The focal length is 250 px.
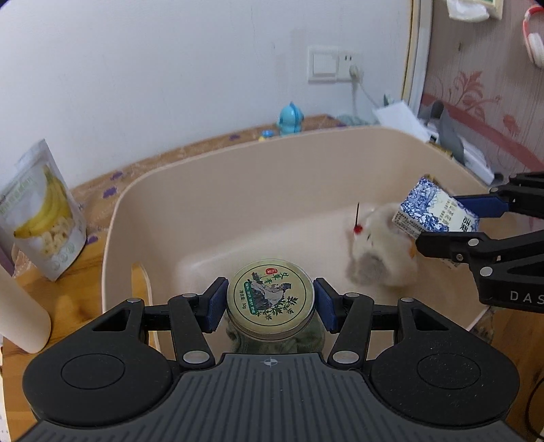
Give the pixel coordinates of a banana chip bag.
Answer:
(41,211)

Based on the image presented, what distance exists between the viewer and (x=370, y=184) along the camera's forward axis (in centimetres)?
28.7

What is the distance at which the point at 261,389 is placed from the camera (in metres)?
0.049

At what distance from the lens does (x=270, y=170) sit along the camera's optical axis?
23.5 cm

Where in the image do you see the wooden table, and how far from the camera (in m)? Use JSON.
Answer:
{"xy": [68, 306], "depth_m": 0.218}

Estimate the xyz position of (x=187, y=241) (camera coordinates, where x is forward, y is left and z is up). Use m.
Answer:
(0.242, 0.083, -0.019)

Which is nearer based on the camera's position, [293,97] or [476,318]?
[476,318]

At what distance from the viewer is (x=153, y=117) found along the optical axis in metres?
0.415

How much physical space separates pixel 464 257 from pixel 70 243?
0.405 m

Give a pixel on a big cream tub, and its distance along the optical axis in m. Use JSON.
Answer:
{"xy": [238, 160], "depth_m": 0.216}

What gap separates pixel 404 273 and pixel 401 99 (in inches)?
29.16

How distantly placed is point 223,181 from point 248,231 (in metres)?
0.069

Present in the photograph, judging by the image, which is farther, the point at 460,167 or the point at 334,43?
the point at 334,43

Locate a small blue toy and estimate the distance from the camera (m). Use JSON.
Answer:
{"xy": [291, 119], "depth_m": 0.448}

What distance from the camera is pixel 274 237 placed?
28.0 cm

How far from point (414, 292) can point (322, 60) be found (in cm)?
52.5

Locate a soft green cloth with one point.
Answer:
[283, 346]

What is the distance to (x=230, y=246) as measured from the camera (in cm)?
26.9

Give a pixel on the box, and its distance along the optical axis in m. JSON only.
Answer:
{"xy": [434, 213], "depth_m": 0.149}

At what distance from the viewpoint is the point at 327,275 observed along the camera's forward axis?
24.6 cm

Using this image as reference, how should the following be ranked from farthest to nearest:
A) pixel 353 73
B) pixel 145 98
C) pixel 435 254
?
pixel 353 73 → pixel 145 98 → pixel 435 254

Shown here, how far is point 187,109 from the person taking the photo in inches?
17.33

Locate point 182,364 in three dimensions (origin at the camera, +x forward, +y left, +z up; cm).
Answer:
(5.7, 2.4, -3.8)
